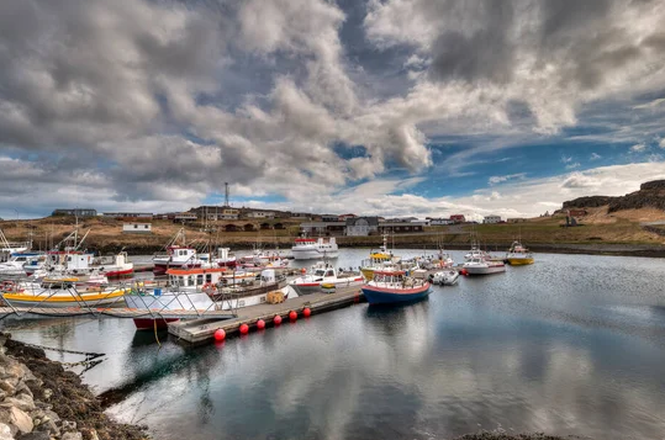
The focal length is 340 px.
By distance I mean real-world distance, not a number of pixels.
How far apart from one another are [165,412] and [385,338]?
49.6ft

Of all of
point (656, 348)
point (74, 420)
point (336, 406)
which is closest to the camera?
point (74, 420)

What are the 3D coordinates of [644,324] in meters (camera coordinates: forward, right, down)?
(27.52, 24.23, 8.23)

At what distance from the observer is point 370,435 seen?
1249 cm

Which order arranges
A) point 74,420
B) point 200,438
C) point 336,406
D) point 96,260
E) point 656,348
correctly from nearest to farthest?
point 74,420 → point 200,438 → point 336,406 → point 656,348 → point 96,260

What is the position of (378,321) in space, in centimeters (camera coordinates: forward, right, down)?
(2925, 384, 870)

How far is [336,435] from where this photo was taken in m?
12.4

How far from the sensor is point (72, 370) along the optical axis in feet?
57.3

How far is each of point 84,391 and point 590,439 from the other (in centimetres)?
1971

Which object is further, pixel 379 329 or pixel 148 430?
pixel 379 329

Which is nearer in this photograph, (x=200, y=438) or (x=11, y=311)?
(x=200, y=438)

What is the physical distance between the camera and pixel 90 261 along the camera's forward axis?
48.9 metres

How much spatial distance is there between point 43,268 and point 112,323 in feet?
80.1

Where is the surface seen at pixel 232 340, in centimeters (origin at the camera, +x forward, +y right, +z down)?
(2263, -674, 817)

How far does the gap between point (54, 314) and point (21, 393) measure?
43.8 ft

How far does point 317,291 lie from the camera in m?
36.1

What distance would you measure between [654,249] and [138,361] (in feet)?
336

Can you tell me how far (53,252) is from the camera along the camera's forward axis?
45456 mm

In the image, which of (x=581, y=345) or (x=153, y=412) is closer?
(x=153, y=412)

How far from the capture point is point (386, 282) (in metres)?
34.6

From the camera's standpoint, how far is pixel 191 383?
1675 cm

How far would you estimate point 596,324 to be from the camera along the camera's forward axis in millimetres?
27763

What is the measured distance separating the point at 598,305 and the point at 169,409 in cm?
3869
